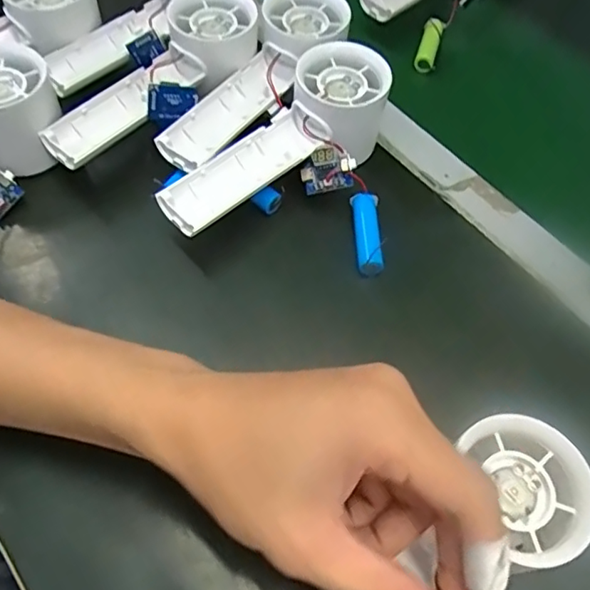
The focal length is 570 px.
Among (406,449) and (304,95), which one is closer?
(406,449)

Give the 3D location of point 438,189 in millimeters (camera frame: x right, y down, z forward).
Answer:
(95, -70, 374)

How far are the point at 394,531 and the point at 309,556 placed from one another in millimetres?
44

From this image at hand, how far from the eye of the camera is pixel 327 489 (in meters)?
0.180

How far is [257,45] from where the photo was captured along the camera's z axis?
0.376 meters

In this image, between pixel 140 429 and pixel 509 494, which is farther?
pixel 509 494

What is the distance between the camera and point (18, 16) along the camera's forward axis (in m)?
0.376

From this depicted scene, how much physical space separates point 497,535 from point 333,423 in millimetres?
63

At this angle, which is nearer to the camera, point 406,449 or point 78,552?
point 406,449

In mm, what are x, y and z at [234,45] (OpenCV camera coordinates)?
(-39, -160, 365)

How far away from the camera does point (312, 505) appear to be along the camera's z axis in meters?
0.182

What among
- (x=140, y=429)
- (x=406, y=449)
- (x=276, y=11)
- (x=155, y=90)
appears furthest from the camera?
(x=276, y=11)

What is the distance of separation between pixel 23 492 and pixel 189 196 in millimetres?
175

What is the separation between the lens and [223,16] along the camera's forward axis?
1.245 feet

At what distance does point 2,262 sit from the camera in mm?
322

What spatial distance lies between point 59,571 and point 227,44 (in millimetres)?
308

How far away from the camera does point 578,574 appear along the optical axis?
32.1cm

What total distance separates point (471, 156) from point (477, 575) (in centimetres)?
36.9

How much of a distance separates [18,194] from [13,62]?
0.264ft

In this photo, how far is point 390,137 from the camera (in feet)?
1.250

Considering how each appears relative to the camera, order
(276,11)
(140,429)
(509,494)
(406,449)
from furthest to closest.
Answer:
(276,11), (509,494), (140,429), (406,449)

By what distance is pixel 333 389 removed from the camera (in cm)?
19.6

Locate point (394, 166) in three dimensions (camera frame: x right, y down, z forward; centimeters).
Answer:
(6.7, -8.6, 38.0)
